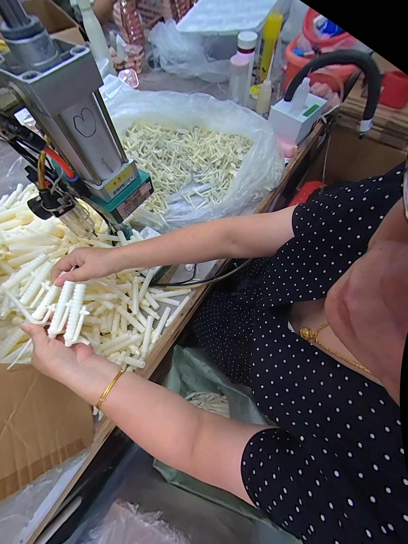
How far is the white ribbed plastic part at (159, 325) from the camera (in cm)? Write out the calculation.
Endpoints: (169, 307), (152, 343)
Physical size ≈ 10.0 cm
Size in the image = √((169 − 152)² + (343 − 307)²) = 40 px
Focal length ≈ 190 px
Distance from the camera = focal length × physical size ÷ size in the image = 190 × 10.0 ÷ 40 = 47.5 cm
